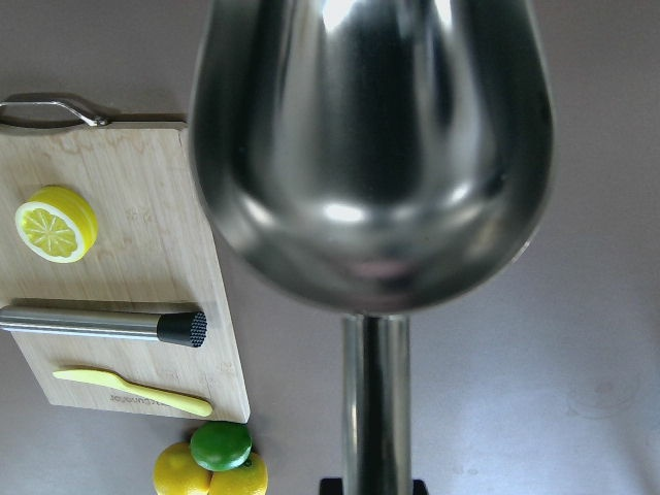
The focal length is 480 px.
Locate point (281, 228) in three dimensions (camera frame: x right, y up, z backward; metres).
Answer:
(-0.013, 0.005, -0.124)

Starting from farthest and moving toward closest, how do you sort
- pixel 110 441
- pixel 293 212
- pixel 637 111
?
pixel 110 441
pixel 637 111
pixel 293 212

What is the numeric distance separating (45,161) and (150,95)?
10.2cm

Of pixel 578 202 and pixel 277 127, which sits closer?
pixel 277 127

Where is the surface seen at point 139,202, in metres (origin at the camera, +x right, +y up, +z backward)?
(-0.151, 0.034, -0.377)

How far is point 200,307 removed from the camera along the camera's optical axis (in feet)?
1.409

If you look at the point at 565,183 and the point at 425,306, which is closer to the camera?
the point at 425,306

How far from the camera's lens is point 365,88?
0.127 m

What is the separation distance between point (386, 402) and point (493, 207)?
0.065 metres

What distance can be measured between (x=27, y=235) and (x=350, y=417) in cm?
37.9

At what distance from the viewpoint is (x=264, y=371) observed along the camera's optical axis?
1.596ft

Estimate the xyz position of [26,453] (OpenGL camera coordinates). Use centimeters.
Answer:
(-41.3, -28.1, -64.2)

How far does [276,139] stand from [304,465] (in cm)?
52.7

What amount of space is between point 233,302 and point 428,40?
0.348 m

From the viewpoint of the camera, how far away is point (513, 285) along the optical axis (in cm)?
38.7

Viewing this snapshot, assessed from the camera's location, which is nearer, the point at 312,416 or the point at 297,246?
the point at 297,246

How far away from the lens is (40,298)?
0.451m

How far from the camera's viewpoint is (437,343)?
43.3 centimetres

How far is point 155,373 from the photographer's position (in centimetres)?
48.7

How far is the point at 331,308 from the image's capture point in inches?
5.10

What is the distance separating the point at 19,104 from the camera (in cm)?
36.0

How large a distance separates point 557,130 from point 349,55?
0.786 ft

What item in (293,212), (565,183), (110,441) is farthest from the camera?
(110,441)
